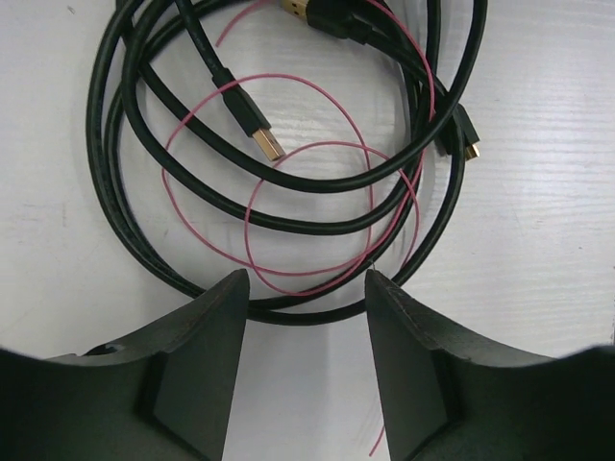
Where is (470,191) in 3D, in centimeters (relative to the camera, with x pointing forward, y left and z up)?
(18.1, -7.8, 2.2)

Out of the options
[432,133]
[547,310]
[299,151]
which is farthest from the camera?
[547,310]

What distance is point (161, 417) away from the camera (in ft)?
0.220

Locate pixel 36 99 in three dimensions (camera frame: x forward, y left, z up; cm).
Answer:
(15.6, 11.5, 5.7)

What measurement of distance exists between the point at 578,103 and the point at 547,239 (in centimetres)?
6.8

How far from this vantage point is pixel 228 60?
0.163 meters

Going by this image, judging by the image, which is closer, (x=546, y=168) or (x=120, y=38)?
(x=120, y=38)

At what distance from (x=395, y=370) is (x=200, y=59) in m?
0.145

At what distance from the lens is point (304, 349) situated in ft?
0.595

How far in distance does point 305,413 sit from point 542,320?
131mm

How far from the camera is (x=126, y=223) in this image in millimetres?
159

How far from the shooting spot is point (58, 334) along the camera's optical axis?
169mm

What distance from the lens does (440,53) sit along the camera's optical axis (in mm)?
172

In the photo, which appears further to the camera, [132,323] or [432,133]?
[132,323]

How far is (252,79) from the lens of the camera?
0.164m

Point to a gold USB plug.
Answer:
(269,144)

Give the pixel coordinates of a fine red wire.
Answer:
(246, 230)

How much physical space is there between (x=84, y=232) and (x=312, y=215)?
0.102 m

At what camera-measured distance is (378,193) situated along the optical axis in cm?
17.7
